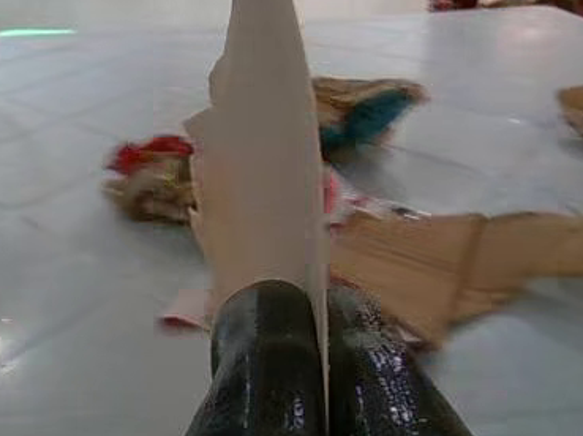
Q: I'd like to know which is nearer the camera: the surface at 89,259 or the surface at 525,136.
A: surface at 89,259
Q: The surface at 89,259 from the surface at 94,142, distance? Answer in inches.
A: 7
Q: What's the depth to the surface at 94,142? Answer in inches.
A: 18
